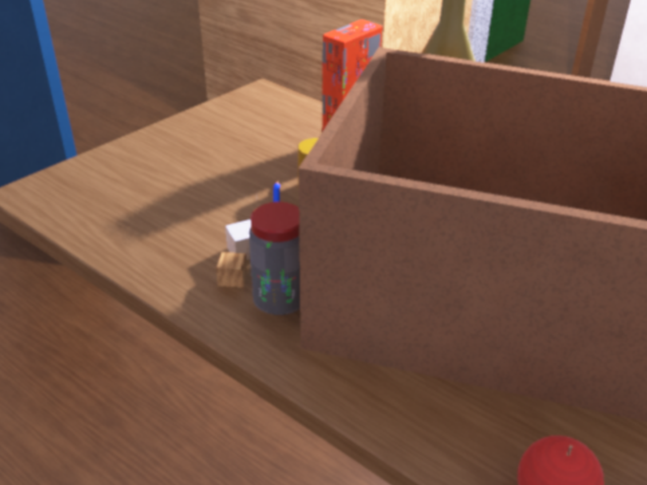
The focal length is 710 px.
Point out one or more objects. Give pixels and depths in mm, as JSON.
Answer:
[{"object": "cube", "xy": [232, 269], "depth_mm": 818}, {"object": "jar", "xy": [275, 257], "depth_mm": 741}]

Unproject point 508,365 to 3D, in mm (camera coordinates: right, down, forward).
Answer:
(181, 120, 684)

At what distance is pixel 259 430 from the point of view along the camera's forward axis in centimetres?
178.2

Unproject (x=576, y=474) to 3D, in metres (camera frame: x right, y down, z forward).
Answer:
(0.202, 0.186, 0.555)

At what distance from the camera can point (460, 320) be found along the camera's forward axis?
2.196 feet

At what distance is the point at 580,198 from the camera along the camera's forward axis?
2.865 feet

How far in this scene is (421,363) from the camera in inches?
28.23

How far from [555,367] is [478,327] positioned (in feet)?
0.278

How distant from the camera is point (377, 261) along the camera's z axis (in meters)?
0.658

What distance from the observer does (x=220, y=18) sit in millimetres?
2659

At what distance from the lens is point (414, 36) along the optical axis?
233.5cm

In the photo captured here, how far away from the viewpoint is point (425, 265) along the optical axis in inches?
25.35

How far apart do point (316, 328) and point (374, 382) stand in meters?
0.080
